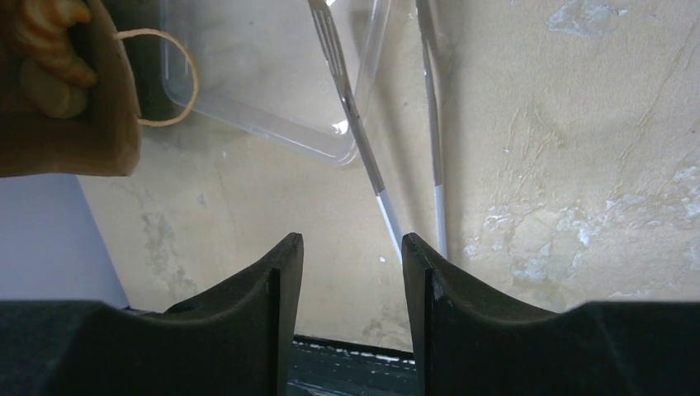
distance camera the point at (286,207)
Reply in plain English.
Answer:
The camera is 369 mm from the point at (286,207).
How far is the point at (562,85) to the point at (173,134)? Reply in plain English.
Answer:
The distance is about 412 mm.
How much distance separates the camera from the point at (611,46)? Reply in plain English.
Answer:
It's roughly 197 mm from the lens.
